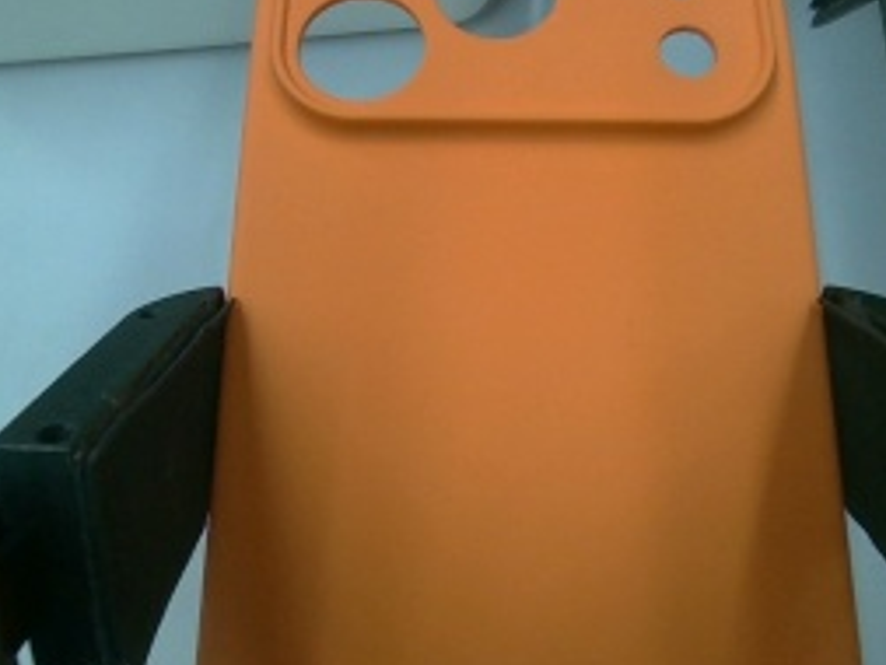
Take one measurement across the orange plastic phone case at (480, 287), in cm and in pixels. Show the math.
Real size ≈ 6.8 cm
Edges: (232, 287), (817, 287)
Size in the image = 817 - 232 = 585 px
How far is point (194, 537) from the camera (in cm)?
8.1
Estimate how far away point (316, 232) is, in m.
0.09
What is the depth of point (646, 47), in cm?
9.4
